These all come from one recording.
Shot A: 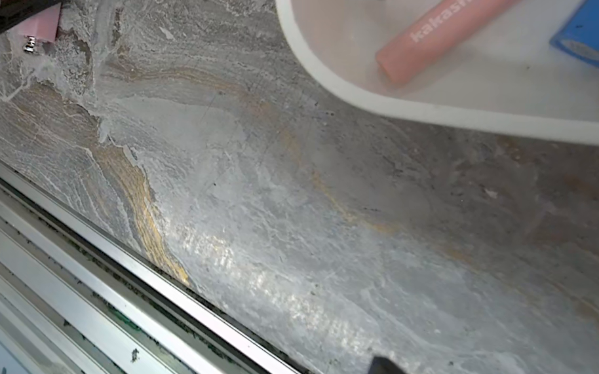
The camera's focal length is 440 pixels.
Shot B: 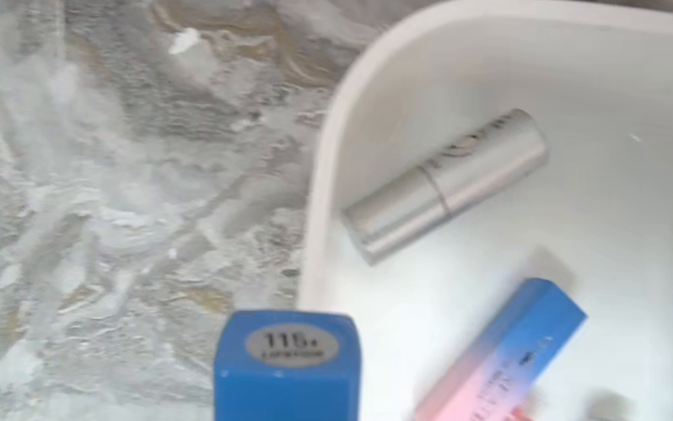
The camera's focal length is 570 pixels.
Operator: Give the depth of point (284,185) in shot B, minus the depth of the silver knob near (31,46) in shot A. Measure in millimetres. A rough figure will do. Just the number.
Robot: -49
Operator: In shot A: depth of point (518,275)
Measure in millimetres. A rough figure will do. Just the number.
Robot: 221
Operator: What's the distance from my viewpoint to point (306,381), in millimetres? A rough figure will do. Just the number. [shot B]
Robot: 66
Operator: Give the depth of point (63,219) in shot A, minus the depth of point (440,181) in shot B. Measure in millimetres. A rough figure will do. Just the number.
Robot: 69
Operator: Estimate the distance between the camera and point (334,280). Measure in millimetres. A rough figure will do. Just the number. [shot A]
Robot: 237
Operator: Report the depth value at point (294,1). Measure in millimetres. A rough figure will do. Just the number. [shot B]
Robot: 231
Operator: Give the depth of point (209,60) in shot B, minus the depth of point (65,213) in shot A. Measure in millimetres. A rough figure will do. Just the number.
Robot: -50
